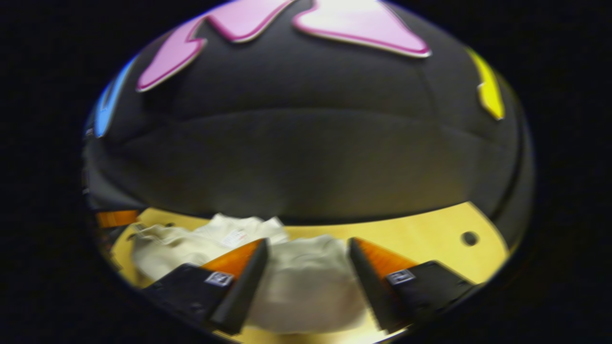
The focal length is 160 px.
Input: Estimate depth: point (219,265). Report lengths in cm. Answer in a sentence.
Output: Point (219,265) sits about 8.1 cm away.
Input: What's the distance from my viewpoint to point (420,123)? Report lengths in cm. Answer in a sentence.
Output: Point (420,123) sits about 13.9 cm away.
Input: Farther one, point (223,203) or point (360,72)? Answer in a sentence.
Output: That would be point (223,203).
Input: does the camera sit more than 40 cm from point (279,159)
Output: No.
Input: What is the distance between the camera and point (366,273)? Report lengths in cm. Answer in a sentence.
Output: I'd estimate 8.1 cm.
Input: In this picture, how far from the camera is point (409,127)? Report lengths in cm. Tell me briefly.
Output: Looks like 14.4 cm.
